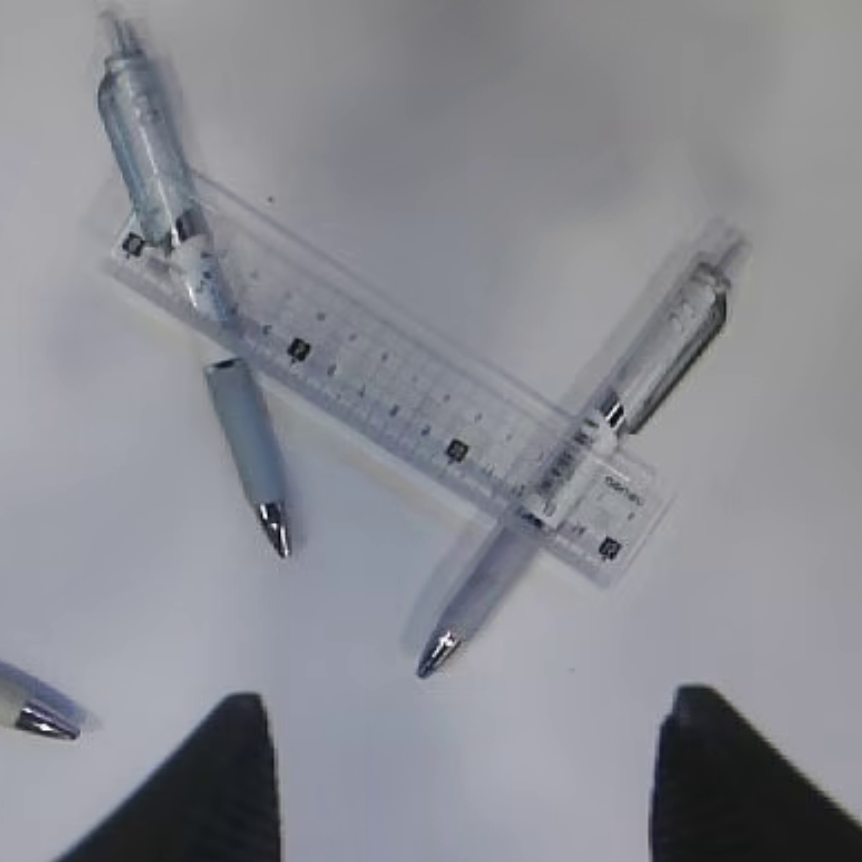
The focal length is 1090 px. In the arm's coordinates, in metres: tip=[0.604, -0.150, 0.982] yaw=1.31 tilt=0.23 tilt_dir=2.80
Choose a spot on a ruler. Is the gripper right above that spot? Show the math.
Ruler: at (393, 381)
Going straight down, the gripper lands at: (438, 458)
Gap right in the image ≈ -0.013 m
Gap up in the image ≈ 0.020 m
Image right, in the arm's axes = (cos(yaw), sin(yaw)) = (cos(1.31), sin(1.31)) = (0.258, 0.966)
Image up, in the arm's axes = (-sin(yaw), cos(yaw)) = (-0.966, 0.258)
Move = gap right × image right + gap up × image up = -0.013 × (0.258, 0.966) + 0.020 × (-0.966, 0.258) = (-0.023, -0.007) m
Target = tip + move = (0.604, -0.150) + (-0.023, -0.007) = (0.581, -0.157) m
Distance to move = √((-0.023)² + (-0.007)²) = 0.024 m
Lined up (within 0.02 m)? 0.024 ≥ 0.02, so no
